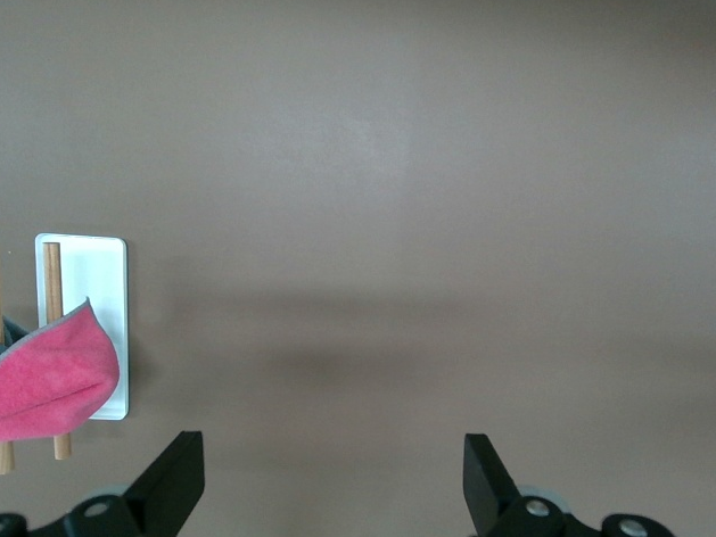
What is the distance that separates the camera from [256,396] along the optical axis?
58.4cm

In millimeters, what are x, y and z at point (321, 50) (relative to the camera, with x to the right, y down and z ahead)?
(-44, -260, 528)

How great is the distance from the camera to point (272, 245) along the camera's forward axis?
0.558 metres

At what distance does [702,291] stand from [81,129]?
82.1 centimetres

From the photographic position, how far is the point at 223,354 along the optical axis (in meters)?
0.575

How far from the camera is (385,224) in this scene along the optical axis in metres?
0.558

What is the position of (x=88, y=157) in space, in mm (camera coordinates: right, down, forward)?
(-328, -135, 538)

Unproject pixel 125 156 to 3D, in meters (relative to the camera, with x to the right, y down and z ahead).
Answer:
(-0.283, -0.136, 0.539)

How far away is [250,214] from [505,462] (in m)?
0.482

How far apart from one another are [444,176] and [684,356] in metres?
0.414

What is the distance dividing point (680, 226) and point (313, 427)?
0.551m

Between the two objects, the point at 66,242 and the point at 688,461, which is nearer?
the point at 66,242

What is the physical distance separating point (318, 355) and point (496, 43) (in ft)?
1.467

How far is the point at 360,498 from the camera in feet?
1.994

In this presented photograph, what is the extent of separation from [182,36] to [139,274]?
292 mm

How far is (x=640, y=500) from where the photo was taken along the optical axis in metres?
0.618

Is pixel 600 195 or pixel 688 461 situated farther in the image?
pixel 688 461

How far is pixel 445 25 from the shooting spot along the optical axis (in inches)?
20.76

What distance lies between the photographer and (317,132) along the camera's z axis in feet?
1.774

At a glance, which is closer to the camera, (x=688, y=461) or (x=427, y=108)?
(x=427, y=108)

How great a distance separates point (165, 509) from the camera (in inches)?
4.79
